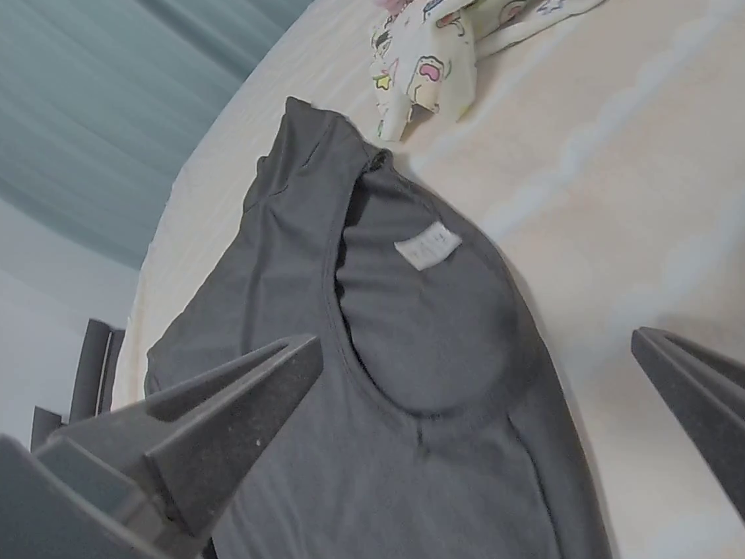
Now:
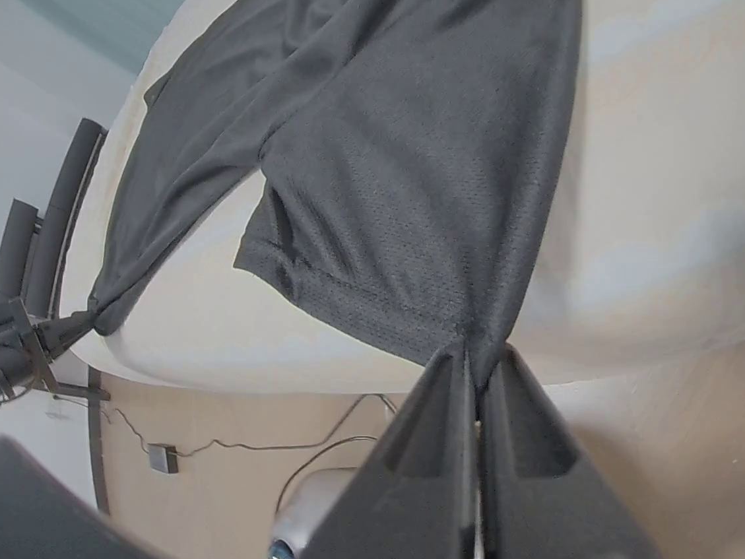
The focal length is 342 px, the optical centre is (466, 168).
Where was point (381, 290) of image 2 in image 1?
out of view
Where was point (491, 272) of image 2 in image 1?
moved
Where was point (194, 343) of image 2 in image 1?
out of view
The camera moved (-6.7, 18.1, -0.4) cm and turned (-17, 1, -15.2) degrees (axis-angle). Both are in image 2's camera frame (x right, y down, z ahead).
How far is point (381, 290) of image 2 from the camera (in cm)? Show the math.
In image 1: out of view, so can't triangulate
Depth ≈ 10.7 cm
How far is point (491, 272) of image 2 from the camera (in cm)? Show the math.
In image 1: it moved, so can't triangulate
Depth ≈ 9.7 cm
